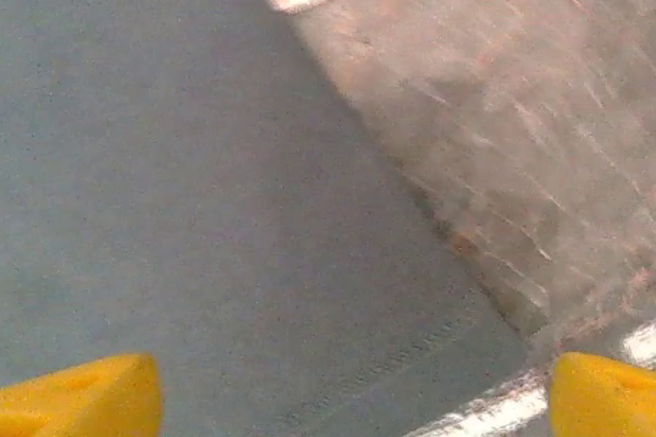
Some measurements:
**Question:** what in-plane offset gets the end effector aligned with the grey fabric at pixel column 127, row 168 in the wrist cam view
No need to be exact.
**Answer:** left: 0.06 metres, up: 0.01 metres

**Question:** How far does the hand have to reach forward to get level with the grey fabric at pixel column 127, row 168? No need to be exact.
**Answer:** 0.07 metres

